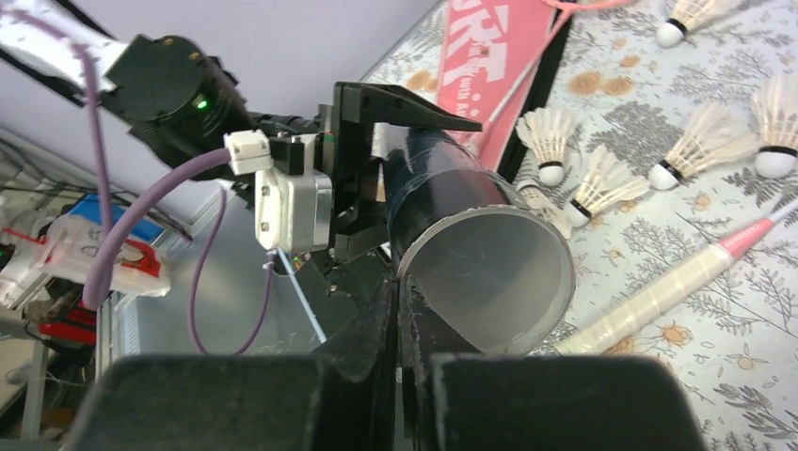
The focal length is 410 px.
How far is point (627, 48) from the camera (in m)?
0.50
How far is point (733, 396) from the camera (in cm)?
30.9
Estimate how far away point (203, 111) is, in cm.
23.7
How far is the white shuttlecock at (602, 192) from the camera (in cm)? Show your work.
True size ≈ 7.9 cm
Edges: (576, 227), (626, 163)
Size in the image = √((626 − 576)² + (227 − 163)²) = 81 px
Depth = focal length × true size ÷ size in the image = 410 × 7.9 ÷ 81 = 40.0 cm
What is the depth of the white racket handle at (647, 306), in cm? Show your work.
True size ≈ 2.6 cm
Edges: (637, 291), (655, 318)
Size in the image = √((655 − 637)² + (318 − 291)²) = 32 px
Depth = focal length × true size ÷ size in the image = 410 × 2.6 ÷ 32 = 33.3 cm
